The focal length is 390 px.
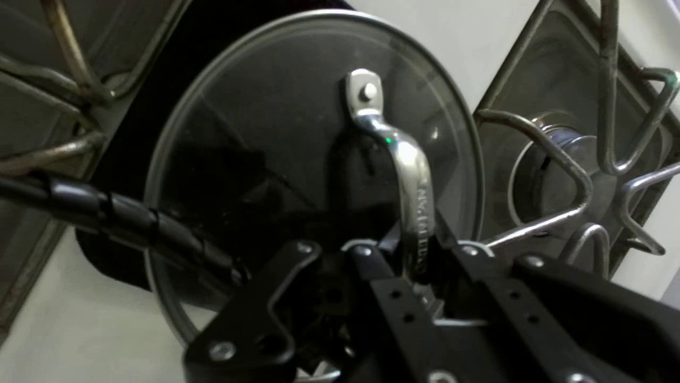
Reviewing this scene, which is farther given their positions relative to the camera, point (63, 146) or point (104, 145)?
point (104, 145)

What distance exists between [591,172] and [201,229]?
0.912ft

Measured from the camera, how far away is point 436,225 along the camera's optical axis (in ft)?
0.48

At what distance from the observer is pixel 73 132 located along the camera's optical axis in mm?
175

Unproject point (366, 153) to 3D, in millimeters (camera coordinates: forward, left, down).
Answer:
(167, -10, -17)

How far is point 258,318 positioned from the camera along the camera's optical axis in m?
0.09

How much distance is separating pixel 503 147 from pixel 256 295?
0.24m

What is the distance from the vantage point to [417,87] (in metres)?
0.18

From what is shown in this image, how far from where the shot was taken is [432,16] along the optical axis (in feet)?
0.73

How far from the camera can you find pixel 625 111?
1.029ft

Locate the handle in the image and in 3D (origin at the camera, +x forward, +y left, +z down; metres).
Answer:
(411,169), at (0.134, -0.024, -0.008)

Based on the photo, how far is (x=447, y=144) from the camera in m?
0.19

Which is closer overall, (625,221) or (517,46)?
(517,46)

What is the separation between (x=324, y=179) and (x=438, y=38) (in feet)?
0.40

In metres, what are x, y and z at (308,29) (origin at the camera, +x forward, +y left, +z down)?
(0.149, 0.013, -0.062)

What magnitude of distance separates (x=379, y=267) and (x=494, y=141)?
20.5 centimetres

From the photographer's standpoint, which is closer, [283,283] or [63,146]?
[283,283]

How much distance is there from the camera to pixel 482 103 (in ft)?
0.83
